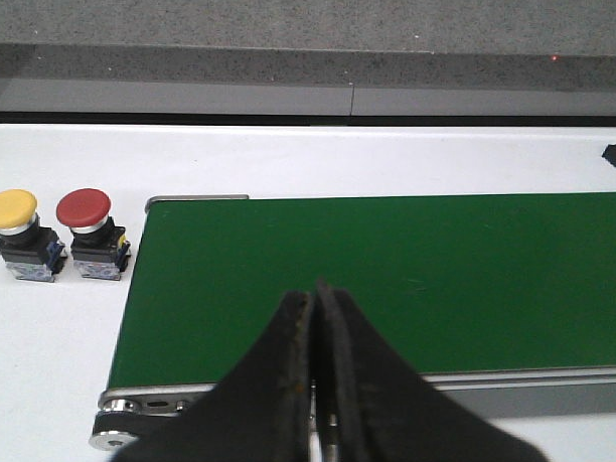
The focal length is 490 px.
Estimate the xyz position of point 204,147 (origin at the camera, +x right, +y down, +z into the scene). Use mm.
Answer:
(-113, -91, 538)

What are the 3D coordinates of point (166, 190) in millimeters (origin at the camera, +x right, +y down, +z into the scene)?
(-141, -40, 492)

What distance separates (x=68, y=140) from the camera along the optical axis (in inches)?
21.13

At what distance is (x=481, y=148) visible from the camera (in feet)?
1.80

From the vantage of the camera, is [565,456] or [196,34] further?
[196,34]

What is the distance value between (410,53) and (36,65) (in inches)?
15.07

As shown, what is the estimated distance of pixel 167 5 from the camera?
546mm

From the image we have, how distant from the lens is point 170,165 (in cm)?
51.6

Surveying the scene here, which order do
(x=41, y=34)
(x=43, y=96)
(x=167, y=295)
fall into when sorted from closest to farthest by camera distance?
1. (x=167, y=295)
2. (x=41, y=34)
3. (x=43, y=96)

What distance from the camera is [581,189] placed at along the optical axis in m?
0.51

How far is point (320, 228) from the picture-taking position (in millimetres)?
372

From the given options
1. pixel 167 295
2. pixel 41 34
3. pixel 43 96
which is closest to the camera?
pixel 167 295

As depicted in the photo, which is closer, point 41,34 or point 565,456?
point 565,456

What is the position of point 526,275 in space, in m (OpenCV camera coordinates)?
(0.153, 0.031, 0.348)

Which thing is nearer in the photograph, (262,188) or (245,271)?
(245,271)

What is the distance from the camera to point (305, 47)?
1.628ft

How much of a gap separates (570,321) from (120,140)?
460mm

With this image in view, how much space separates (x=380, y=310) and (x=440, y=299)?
0.04m

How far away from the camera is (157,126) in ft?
1.83

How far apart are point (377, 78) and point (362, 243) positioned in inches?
9.33

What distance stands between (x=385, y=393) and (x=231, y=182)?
17.50 inches

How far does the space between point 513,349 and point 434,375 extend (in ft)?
0.18

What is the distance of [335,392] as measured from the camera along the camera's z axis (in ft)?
0.29
